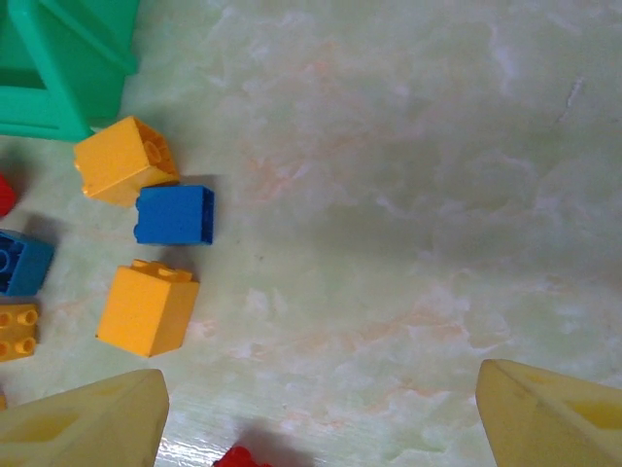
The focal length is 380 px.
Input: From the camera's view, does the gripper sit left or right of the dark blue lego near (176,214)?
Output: right
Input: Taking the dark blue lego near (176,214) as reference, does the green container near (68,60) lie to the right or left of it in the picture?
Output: left
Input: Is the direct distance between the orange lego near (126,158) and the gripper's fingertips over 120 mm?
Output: yes
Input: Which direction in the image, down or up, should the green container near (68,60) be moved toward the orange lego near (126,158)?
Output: down
